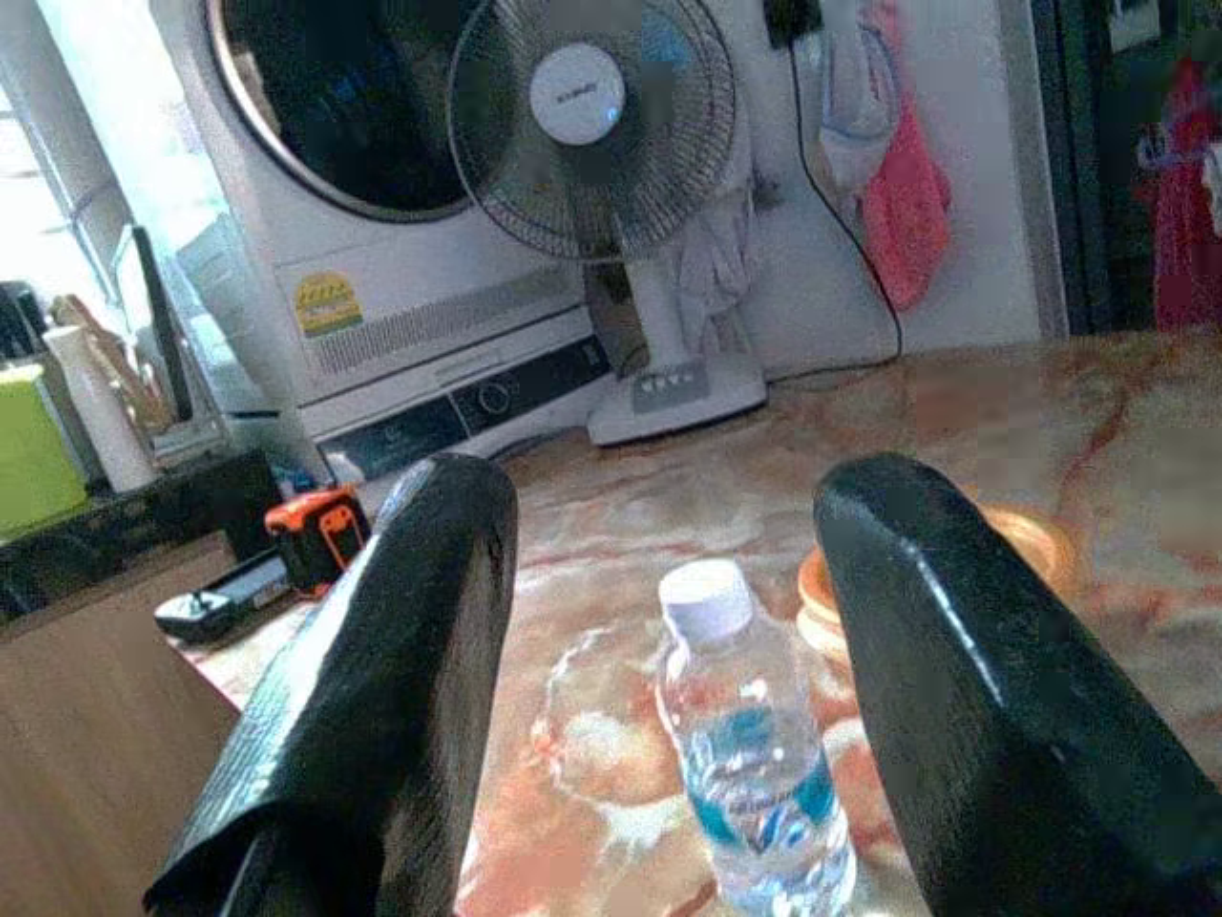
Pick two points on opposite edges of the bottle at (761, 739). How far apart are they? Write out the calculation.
True size ≈ 4.9 cm
Endpoints: (681, 762), (815, 724)
Apparent size = √((815 - 681)² + (762 - 724)²) = 139 px
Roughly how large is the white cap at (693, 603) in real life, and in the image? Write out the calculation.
True size ≈ 3.1 cm
Endpoints: (663, 611), (750, 589)
Apparent size = √((750 - 663)² + (611 - 589)²) = 90 px
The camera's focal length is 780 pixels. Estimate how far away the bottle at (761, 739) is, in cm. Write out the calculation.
Depth = focal length · true size / apparent size = 780 · 4.9 / 139 = 27.5 cm
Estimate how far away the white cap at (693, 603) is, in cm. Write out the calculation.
Depth = focal length · true size / apparent size = 780 · 3.1 / 90 = 26.9 cm
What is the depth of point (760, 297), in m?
1.196
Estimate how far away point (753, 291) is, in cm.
119.9
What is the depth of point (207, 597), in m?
0.762
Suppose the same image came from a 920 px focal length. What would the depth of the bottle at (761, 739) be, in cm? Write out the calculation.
Depth = focal length · true size / apparent size = 920 · 4.9 / 139 = 32.4 cm
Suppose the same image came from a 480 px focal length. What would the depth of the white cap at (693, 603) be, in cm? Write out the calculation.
Depth = focal length · true size / apparent size = 480 · 3.1 / 90 = 16.5 cm
